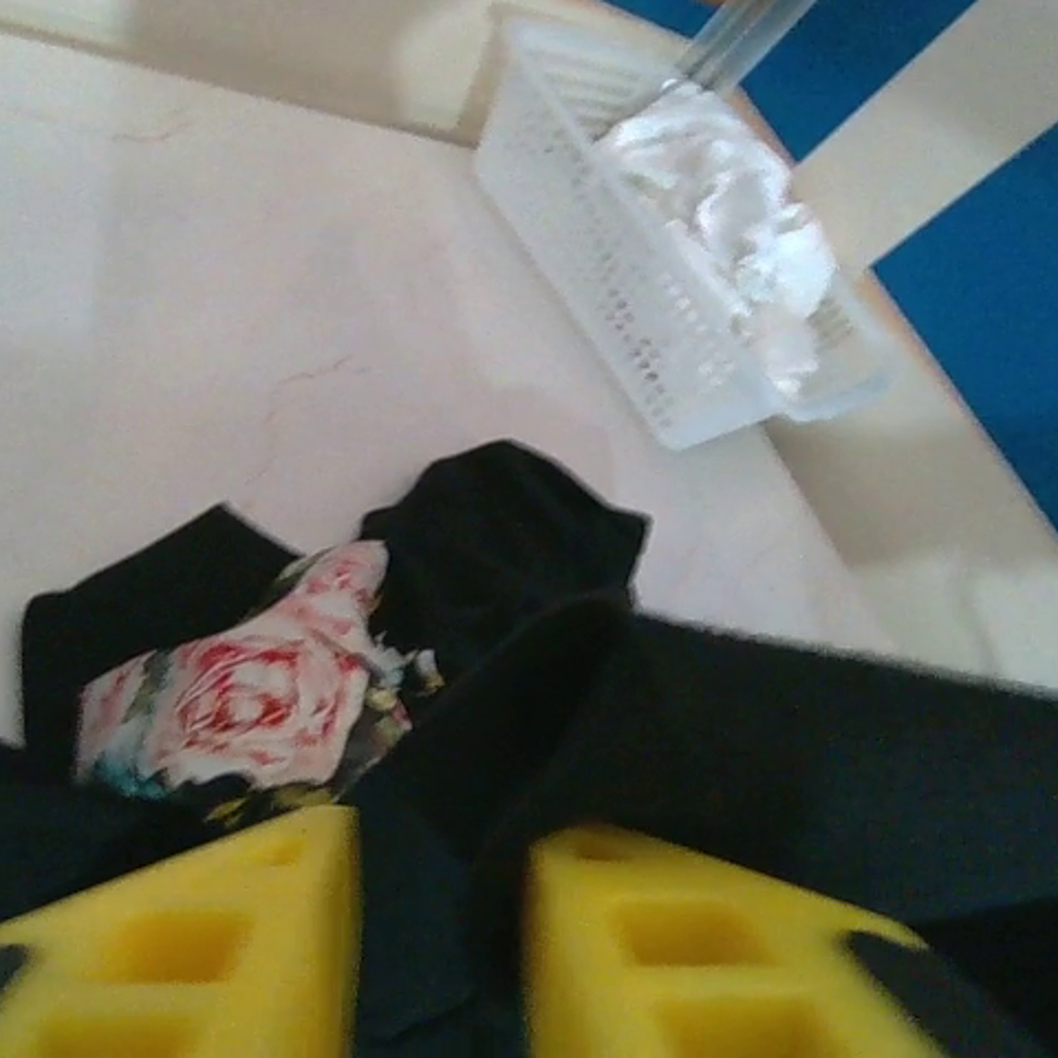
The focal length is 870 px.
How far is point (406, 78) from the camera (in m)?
0.636
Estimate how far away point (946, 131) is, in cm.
65.7
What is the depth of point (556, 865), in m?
0.076
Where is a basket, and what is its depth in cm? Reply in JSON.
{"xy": [600, 243], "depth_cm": 60.1}
